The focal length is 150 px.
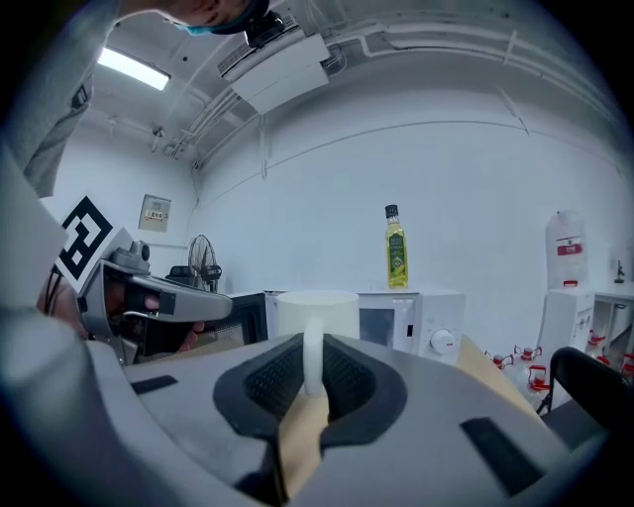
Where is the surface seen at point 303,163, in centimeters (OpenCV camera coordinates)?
(-11.8, -84.0, 121.3)

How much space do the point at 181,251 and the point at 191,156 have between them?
1637 mm

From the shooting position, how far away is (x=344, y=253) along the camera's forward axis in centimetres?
101.2

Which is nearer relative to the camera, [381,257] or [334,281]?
[381,257]

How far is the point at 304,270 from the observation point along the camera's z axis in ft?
3.746

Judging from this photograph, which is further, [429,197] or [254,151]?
[254,151]

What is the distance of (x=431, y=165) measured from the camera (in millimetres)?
772

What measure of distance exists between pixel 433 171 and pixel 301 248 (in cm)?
109.9

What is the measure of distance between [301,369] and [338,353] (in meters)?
0.036

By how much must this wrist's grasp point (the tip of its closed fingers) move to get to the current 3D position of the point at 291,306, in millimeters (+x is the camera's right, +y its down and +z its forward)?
(-14, -12, 12)

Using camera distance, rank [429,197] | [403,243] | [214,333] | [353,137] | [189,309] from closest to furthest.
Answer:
1. [189,309]
2. [214,333]
3. [403,243]
4. [429,197]
5. [353,137]

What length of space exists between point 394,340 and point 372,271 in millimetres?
708

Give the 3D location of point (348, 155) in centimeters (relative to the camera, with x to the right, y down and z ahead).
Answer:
(24.9, -80.3, 103.9)

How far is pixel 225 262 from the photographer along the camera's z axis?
161.5cm

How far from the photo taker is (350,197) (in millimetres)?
1014

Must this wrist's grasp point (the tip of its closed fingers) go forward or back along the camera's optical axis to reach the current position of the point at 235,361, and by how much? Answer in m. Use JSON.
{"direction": "back", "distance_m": 0.047}

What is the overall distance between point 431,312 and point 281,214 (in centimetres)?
126.8

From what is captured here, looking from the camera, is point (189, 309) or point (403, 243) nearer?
point (189, 309)

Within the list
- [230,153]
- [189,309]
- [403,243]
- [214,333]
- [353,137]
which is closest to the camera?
[189,309]

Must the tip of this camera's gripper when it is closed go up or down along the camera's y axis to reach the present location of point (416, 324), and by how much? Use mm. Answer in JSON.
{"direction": "down", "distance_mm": 67}

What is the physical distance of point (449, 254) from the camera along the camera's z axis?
0.724 meters

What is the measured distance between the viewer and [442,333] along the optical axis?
0.186 meters

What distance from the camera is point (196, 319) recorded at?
0.353 feet

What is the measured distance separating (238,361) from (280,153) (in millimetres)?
1742

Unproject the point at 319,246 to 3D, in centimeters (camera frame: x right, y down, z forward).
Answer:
(2.0, -8.2, 109.6)

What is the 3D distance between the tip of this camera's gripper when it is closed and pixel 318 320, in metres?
0.011

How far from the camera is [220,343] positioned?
0.809 feet
